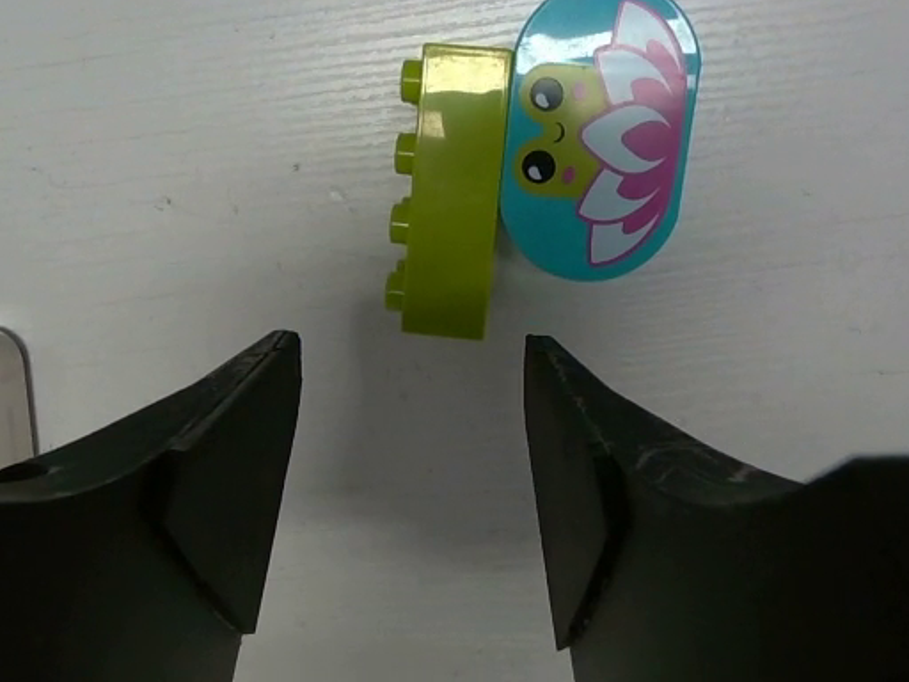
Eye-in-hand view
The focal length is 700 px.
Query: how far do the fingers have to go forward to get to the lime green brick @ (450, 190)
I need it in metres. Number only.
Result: 0.028
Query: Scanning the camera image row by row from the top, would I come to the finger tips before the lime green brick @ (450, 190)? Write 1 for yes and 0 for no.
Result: 0
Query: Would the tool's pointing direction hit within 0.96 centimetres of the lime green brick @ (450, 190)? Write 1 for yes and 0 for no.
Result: 0
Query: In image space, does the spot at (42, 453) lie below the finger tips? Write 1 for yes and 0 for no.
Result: 1
